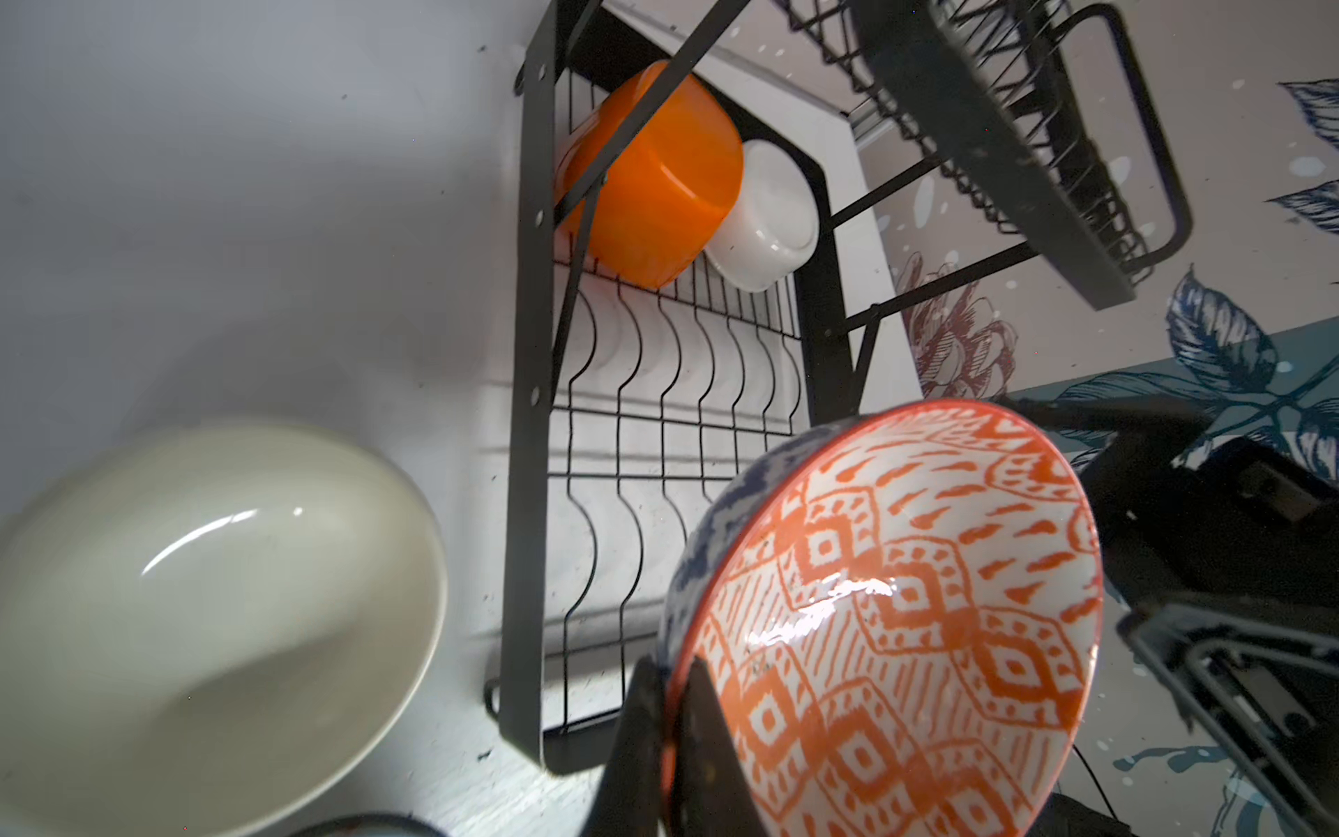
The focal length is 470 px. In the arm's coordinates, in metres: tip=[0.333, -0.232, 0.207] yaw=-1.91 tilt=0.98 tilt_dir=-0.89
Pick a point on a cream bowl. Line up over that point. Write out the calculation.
Cream bowl: pixel (210, 616)
Going straight down, the gripper lands at: (427, 618)
Gap right in the image ≈ -0.081 m
Gap up in the image ≈ 0.006 m
Image right, in the arm's axes = (cos(yaw), sin(yaw)) = (cos(-1.91), sin(-1.91)) = (-0.333, -0.943)
Image up, in the arm's axes = (-sin(yaw), cos(yaw)) = (0.943, -0.333)
Move = gap right × image right + gap up × image up = -0.081 × (-0.333, -0.943) + 0.006 × (0.943, -0.333) = (0.033, 0.074) m
New position = tip + move = (0.333, -0.232) + (0.033, 0.074) = (0.366, -0.158) m
Distance to move = √(0.033² + 0.074²) = 0.081 m
Already lined up (within 0.02 m)? 0.081 ≥ 0.02, so no
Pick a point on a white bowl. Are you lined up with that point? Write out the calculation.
White bowl: pixel (768, 217)
Going straight down, the gripper lands at: (427, 618)
Gap right in the image ≈ 0.182 m
Gap up in the image ≈ 0.259 m
Image right, in the arm's axes = (cos(yaw), sin(yaw)) = (cos(-1.91), sin(-1.91)) = (-0.333, -0.943)
Image up, in the arm's axes = (-sin(yaw), cos(yaw)) = (0.943, -0.333)
Move = gap right × image right + gap up × image up = 0.182 × (-0.333, -0.943) + 0.259 × (0.943, -0.333) = (0.184, -0.258) m
New position = tip + move = (0.333, -0.232) + (0.184, -0.258) = (0.517, -0.490) m
Distance to move = √(0.184² + (-0.258)²) = 0.317 m
Lined up (within 0.02 m)? 0.317 ≥ 0.02, so no
